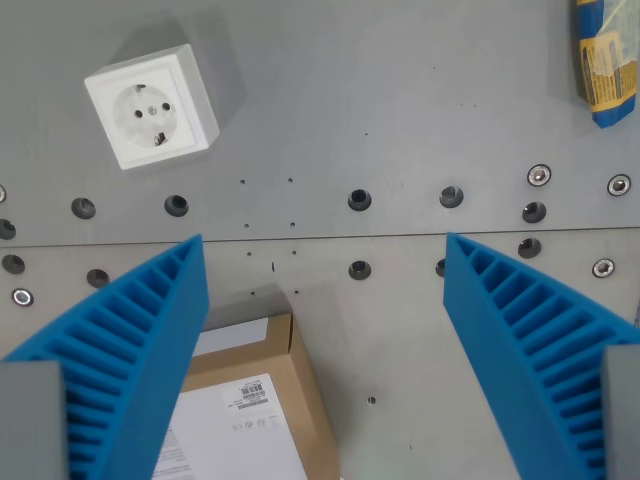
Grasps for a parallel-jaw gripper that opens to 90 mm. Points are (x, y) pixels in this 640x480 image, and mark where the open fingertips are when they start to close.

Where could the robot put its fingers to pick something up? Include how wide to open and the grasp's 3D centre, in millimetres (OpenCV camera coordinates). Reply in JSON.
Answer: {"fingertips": [[99, 124], [217, 87]], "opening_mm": 86, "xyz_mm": [-112, -95, 411]}

